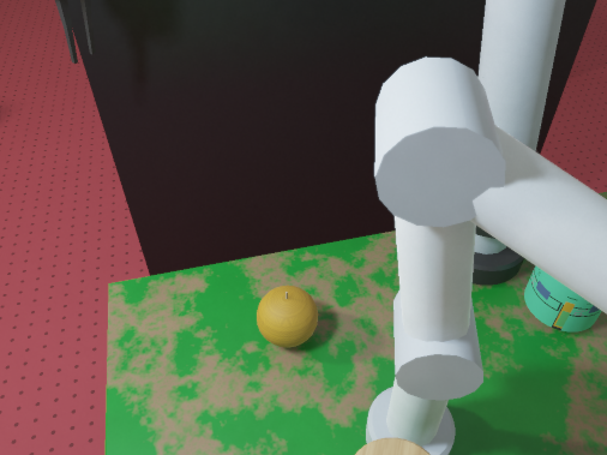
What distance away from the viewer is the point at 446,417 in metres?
0.509

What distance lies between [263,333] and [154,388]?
0.129 m

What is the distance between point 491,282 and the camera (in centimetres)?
66.4

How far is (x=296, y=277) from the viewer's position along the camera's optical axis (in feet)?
2.245

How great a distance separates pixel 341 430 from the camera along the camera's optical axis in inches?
21.15

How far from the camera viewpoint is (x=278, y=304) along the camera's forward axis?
575 millimetres

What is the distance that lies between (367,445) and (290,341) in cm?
19.1

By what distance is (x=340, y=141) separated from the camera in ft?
3.450

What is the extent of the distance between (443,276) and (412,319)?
2.24 inches

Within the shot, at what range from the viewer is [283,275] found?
0.687 metres

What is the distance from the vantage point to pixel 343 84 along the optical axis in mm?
966

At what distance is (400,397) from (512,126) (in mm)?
296

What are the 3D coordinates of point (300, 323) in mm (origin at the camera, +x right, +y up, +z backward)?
(-3, -103, -570)

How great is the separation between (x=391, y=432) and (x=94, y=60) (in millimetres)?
695

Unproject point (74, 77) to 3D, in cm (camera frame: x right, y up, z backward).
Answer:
(-98.6, 64.8, -232.5)

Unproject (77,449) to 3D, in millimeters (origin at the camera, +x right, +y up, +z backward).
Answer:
(-482, -474, -1153)

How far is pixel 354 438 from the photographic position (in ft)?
1.741
